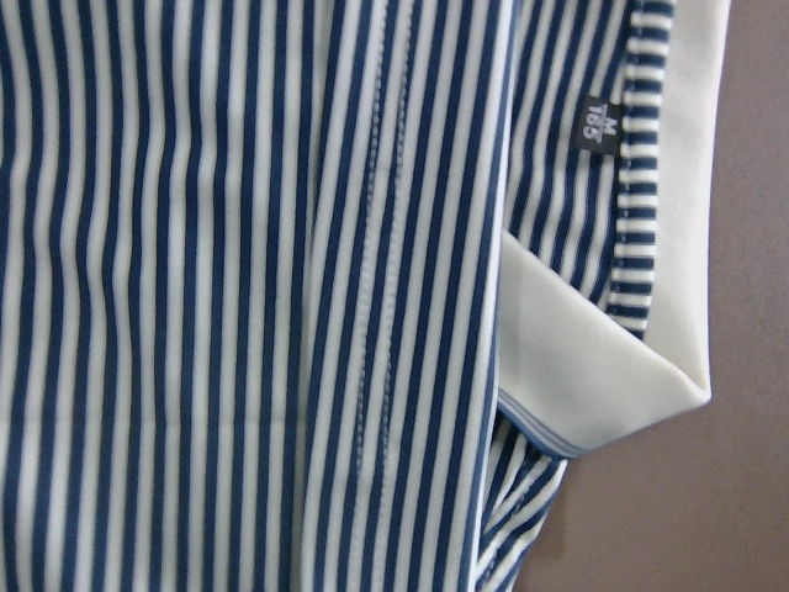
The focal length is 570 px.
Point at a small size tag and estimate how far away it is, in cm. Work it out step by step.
Pixel: (598, 123)
Opposite edges: (593, 150), (604, 101)
Size in pixels = sqrt((604 - 593)**2 + (150 - 101)**2) = 50 px
True size ~ 1.3 cm
Distance = focal length * true size / size in pixels = 570 * 1.3 / 50 = 14.8 cm
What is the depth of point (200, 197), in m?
0.136
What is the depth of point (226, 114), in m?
0.134
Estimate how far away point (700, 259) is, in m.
0.157
